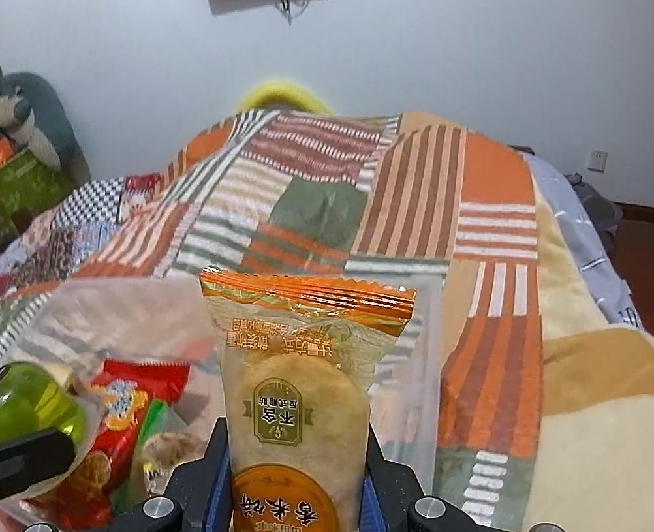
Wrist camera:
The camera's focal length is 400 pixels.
(1) How far is point column 296, row 352 from me, looking through this camera? Answer in cm.
Solution: 8.7 cm
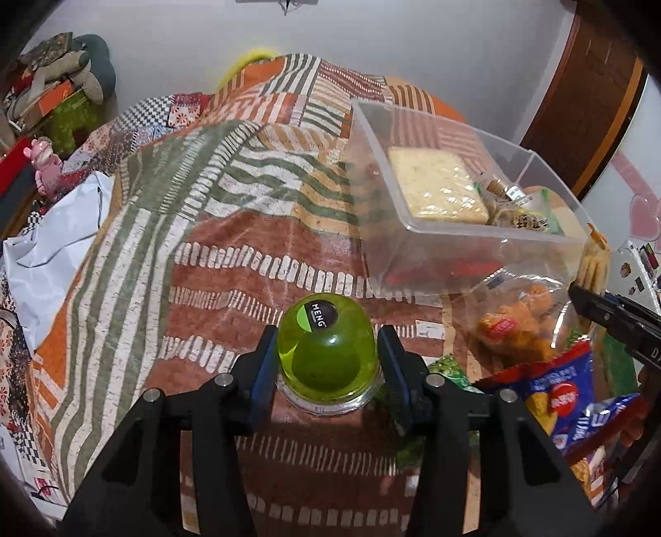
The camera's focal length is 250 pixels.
(2) How far is point column 344, row 211 from me, looking through this camera? Answer in cm.
Solution: 20.2 cm
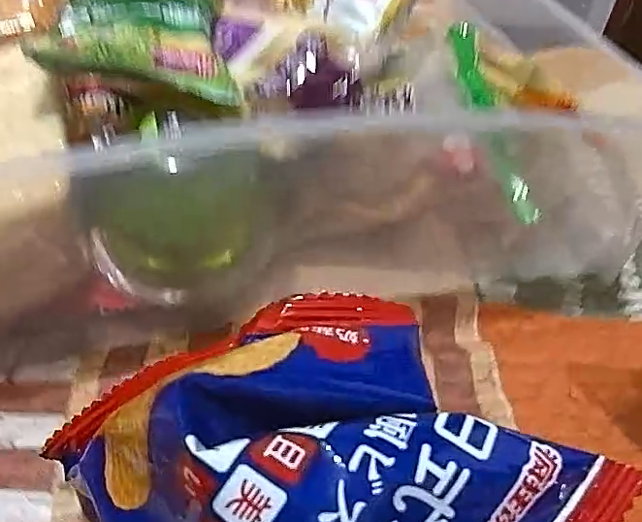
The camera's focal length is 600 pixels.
(3) How far is point column 197, row 313 from me, looking through this camera? Answer in cm.
Solution: 17.1 cm
